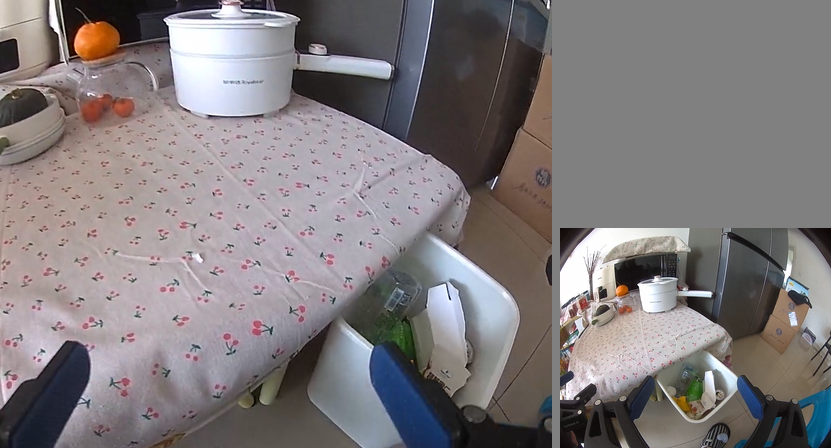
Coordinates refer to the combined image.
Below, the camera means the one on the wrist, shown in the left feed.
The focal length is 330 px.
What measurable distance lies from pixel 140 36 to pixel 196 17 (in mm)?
160

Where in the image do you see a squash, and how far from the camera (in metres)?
[19,106], 0.400 metres

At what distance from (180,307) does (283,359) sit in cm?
10.0

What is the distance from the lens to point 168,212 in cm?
36.6

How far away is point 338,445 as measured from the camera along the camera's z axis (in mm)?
454

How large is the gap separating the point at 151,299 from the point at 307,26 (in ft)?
2.811

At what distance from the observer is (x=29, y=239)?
1.005 feet

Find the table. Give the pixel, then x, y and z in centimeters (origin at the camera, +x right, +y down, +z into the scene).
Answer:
[162,214], at (-12.7, -1.2, 36.0)

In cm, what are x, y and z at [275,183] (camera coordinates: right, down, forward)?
(0.0, -5.0, 42.0)

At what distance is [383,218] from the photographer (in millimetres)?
385

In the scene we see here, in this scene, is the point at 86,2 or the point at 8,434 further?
the point at 86,2

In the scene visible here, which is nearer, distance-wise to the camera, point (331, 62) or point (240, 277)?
point (240, 277)

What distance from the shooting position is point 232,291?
288 millimetres

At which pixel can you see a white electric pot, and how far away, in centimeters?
(235, 62), 47.8 centimeters

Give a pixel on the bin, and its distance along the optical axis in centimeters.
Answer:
(498, 322), 38.8 centimeters

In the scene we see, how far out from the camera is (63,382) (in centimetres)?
7.6

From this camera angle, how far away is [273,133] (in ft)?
1.738

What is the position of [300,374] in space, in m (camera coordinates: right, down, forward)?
(0.049, 0.264, 0.546)

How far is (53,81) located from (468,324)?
89.5 centimetres

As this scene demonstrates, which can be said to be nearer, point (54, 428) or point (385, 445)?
point (54, 428)

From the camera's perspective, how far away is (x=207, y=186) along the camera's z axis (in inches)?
16.02
